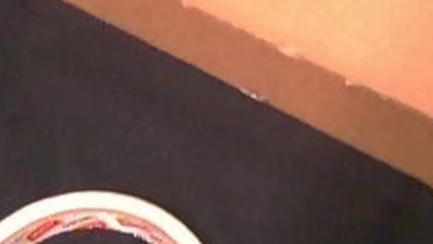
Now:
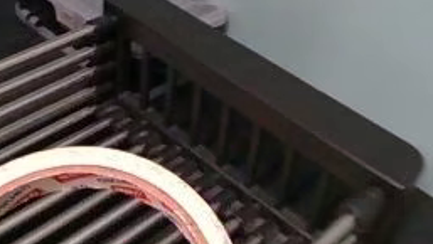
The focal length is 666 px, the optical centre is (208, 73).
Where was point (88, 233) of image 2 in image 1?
out of view
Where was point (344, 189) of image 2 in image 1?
out of view
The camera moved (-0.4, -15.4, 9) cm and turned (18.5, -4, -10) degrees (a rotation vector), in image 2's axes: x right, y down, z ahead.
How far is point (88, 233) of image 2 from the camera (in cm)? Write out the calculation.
Match in image 1: out of view, so can't triangulate
Estimated depth ≈ 35.6 cm
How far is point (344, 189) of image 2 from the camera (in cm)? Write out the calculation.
Match in image 1: out of view, so can't triangulate
Estimated depth ≈ 32.5 cm
